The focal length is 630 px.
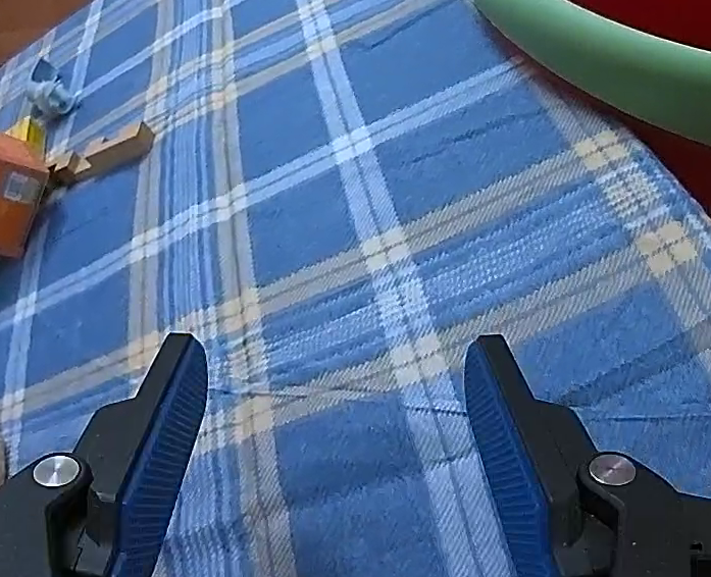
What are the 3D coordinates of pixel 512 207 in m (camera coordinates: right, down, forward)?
(0.043, -0.021, 0.168)

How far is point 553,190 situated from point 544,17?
0.051 meters

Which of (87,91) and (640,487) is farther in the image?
(87,91)

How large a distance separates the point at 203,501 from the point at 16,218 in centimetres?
16.7

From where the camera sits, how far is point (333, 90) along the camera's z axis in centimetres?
22.9

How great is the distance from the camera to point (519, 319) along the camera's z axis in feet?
0.492

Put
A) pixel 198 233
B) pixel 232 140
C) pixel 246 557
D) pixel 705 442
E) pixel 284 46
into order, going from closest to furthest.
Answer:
pixel 705 442, pixel 246 557, pixel 198 233, pixel 232 140, pixel 284 46

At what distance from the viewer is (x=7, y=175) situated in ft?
0.787

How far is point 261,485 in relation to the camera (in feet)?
0.508

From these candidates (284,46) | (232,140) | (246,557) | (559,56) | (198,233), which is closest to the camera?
(246,557)

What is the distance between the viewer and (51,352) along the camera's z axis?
21.8cm

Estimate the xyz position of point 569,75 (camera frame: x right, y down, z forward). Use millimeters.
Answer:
(63, -60, 169)

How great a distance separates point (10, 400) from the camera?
0.699 feet

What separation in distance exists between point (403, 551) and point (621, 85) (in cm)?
13.1

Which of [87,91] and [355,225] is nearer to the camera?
[355,225]

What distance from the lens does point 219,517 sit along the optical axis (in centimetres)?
15.4

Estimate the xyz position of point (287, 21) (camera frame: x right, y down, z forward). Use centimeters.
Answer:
(-3.2, -12.3, 27.3)

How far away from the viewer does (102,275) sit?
22.8 centimetres

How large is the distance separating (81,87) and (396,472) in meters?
0.302

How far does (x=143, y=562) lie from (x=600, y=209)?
5.23 inches

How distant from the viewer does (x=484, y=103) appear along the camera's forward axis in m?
0.192

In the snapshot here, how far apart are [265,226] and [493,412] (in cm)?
12.2

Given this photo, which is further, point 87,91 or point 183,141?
point 87,91
